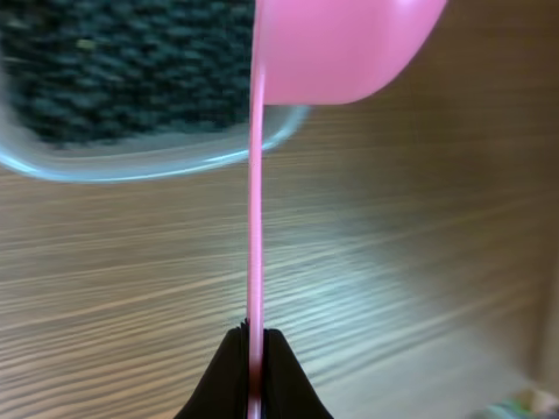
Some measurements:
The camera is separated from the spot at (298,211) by 30.2 cm.
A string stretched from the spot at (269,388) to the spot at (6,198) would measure 21.8 cm.
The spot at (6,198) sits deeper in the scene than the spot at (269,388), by 14.4 cm.
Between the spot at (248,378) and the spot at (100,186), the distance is 19.6 cm.
